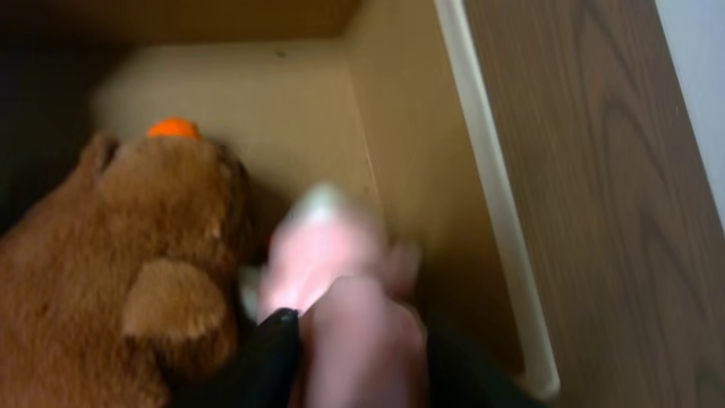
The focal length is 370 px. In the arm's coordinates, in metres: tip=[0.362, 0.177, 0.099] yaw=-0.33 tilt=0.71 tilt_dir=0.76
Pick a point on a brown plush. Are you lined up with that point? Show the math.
Brown plush: at (125, 253)
Where the gripper would land, going straight down: (358, 337)
Gap right in the picture ~ -0.061 m
Gap up in the picture ~ 0.021 m
Picture right, in the arm's axes = (cos(yaw), sin(yaw)) = (cos(-0.33), sin(-0.33)) = (0.946, -0.324)
Picture up, in the arm's axes = (-sin(yaw), cos(yaw)) = (0.324, 0.946)
Move = gap right * picture right + gap up * picture up = -0.061 * (0.946, -0.324) + 0.021 * (0.324, 0.946) = (-0.051, 0.040) m
Target = tip + move = (0.362, 0.177) + (-0.051, 0.040) = (0.311, 0.217) m
Length of the move = sqrt((-0.051)**2 + 0.040**2) = 0.065 m
Lined up (within 0.02 m)? 0.065 >= 0.02, so no
